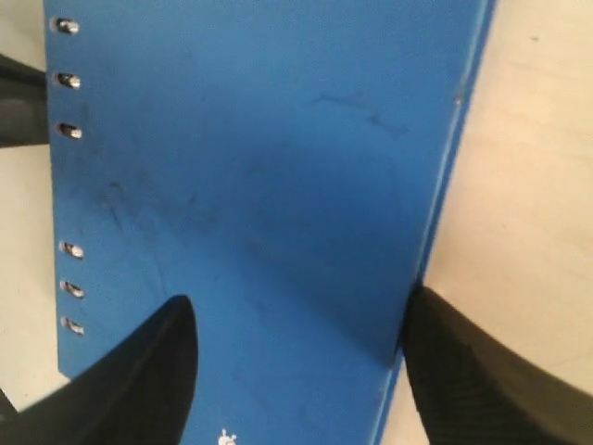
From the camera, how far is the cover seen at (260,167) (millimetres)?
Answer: About 123 mm.
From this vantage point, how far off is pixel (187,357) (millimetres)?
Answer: About 111 mm.
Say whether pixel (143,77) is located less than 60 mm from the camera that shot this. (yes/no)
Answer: No.
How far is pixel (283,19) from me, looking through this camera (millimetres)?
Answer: About 111 mm.
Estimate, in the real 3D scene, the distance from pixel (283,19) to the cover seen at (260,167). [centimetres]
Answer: About 3.7 cm.
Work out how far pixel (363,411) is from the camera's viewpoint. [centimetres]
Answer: About 12.9 cm.
